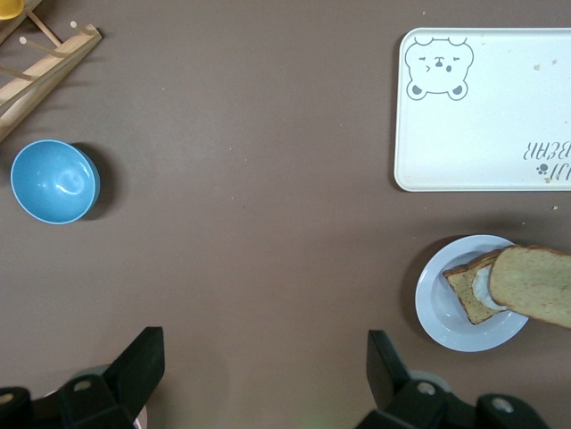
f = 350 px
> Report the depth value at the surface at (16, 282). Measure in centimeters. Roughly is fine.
That's 62cm.
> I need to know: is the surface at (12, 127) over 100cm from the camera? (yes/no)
no
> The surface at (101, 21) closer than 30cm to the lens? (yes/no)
no
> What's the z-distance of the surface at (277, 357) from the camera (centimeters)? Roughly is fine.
66cm, roughly.
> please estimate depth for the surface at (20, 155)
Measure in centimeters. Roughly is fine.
Around 55cm.
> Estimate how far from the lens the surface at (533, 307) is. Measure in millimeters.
Depth: 513mm.
